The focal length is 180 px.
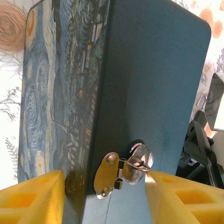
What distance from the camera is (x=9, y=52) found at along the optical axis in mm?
156

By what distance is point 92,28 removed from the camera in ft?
0.249

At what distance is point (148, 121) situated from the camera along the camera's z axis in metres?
0.094

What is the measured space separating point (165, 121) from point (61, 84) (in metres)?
0.061

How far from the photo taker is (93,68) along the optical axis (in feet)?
0.249

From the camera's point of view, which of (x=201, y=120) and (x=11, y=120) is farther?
(x=201, y=120)

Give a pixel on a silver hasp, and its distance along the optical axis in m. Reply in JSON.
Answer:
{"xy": [111, 177], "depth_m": 0.089}

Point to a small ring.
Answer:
(142, 161)

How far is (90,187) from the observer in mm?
84

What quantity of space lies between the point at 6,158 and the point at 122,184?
140mm

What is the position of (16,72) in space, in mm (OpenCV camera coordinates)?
(-88, -37, 163)

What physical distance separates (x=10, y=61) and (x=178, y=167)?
17.7 centimetres

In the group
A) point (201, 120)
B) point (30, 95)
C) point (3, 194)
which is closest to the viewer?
point (3, 194)

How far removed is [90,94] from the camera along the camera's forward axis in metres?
0.078

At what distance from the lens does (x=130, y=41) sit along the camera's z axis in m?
0.075

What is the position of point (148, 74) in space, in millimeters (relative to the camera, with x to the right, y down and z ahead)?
(17, -17, 84)

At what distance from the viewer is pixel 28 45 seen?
0.151m

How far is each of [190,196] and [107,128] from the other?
0.139 feet

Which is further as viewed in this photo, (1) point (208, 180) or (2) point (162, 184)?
(1) point (208, 180)
